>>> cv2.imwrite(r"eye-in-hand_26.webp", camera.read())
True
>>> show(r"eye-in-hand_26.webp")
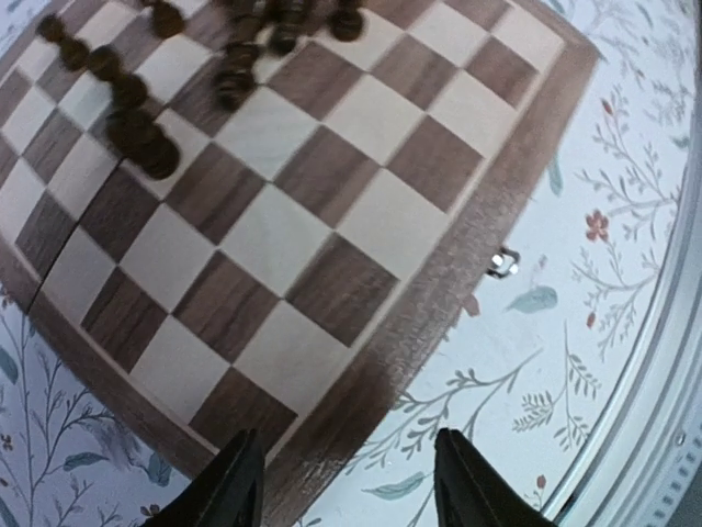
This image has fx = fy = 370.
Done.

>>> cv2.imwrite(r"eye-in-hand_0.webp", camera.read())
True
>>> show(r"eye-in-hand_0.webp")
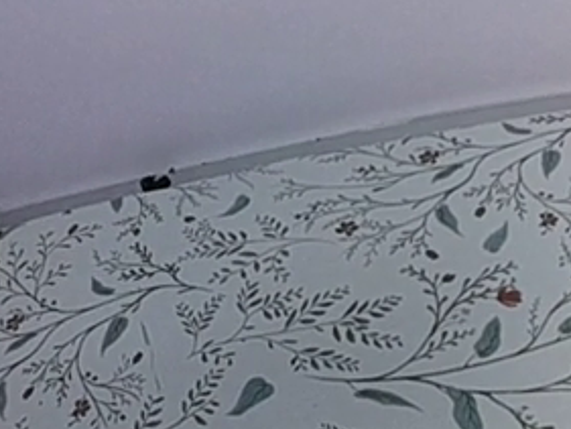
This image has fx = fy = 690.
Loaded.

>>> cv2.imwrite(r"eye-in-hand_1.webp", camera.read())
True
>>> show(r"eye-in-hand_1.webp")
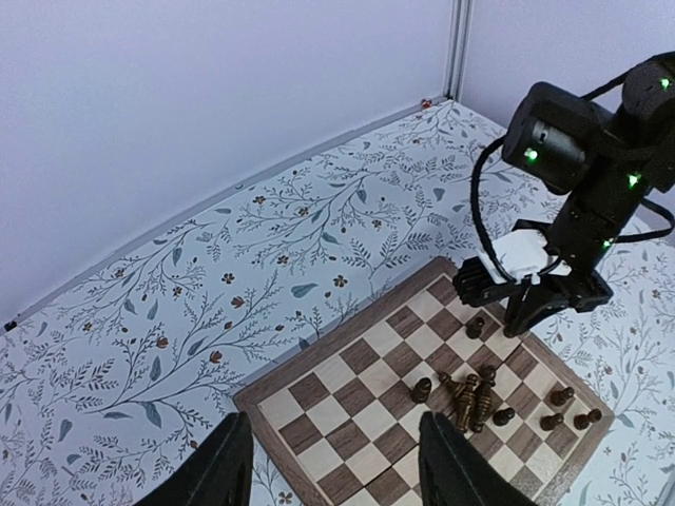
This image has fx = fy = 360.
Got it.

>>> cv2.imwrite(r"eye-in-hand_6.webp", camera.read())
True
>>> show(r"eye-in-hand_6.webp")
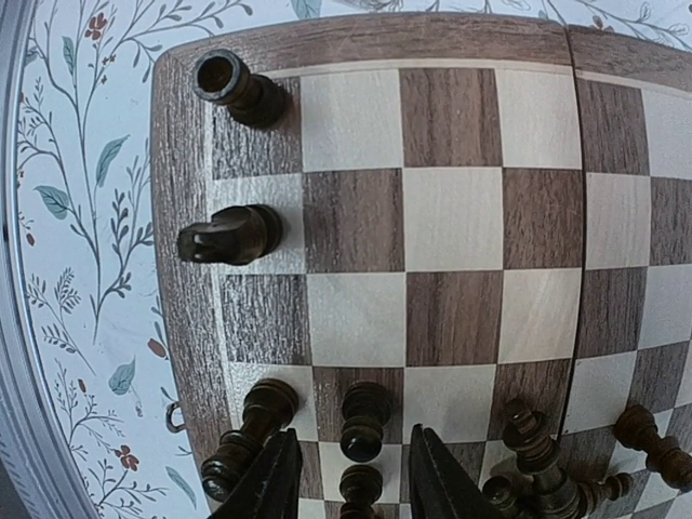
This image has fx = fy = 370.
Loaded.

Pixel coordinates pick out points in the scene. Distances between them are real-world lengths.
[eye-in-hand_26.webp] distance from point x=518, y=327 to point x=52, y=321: 8.1 in
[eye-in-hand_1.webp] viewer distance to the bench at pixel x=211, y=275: 17.6 in
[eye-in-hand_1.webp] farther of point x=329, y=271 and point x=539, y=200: Point x=539, y=200
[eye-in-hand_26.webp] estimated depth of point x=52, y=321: 4.8 in
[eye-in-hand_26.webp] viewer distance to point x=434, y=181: 5.4 in
